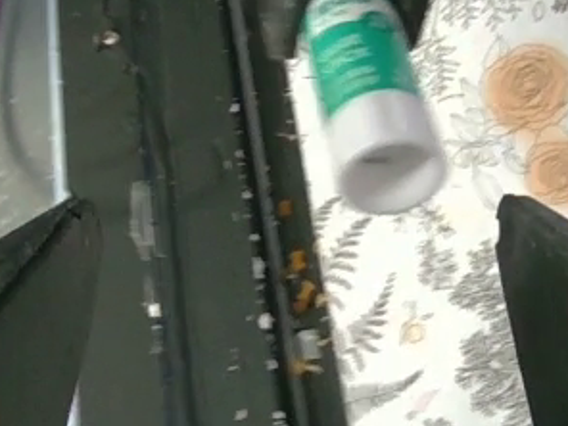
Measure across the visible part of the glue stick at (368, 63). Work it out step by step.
Real span ≈ 1.8 cm
Opposite edges: (316, 80), (407, 51)
Span in the image = √((407 − 316)² + (80 − 51)²) = 96 px
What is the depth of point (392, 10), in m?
0.168
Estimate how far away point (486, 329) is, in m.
0.338
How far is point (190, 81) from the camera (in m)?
0.461
